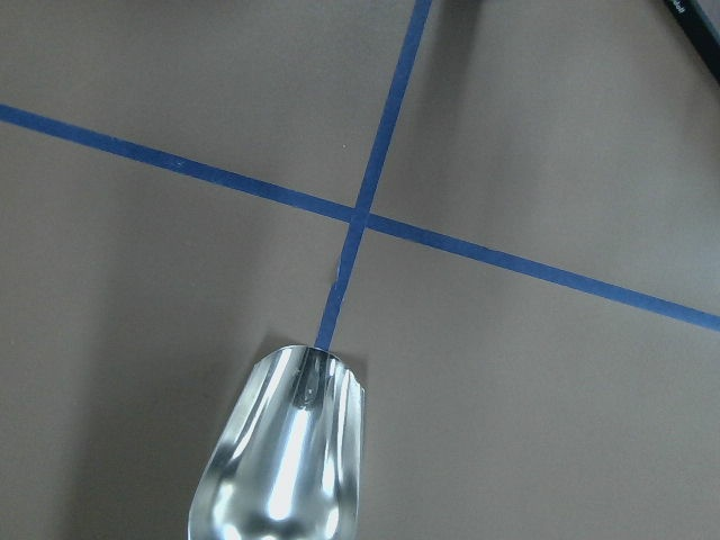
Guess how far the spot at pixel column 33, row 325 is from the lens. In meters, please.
approx. 0.324m
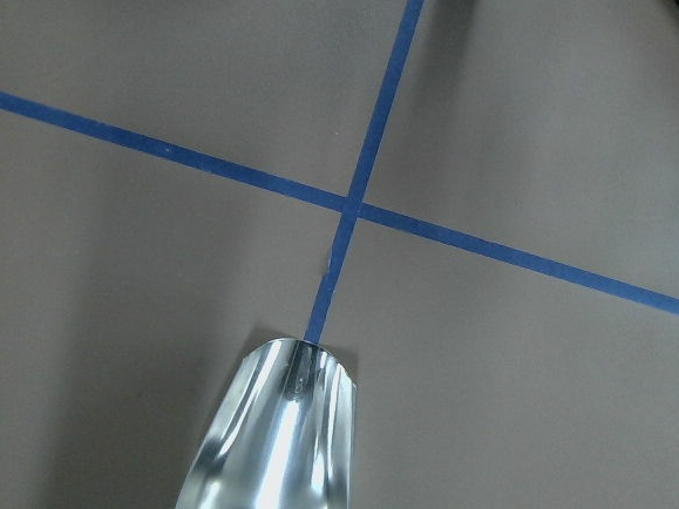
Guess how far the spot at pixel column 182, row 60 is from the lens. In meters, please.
approx. 0.328m
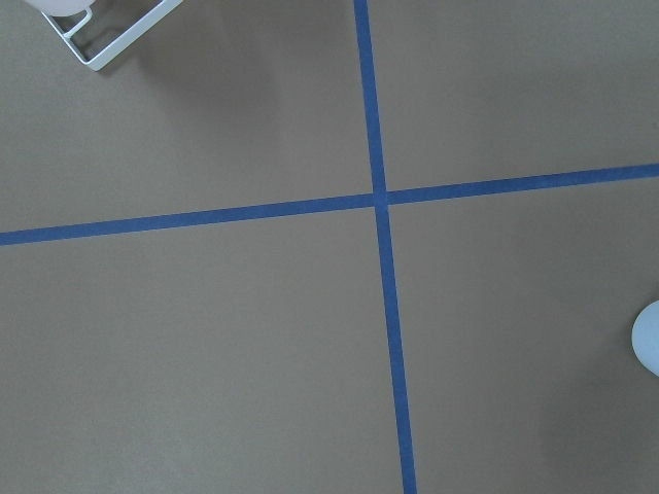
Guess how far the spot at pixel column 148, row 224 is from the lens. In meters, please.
approx. 0.365m
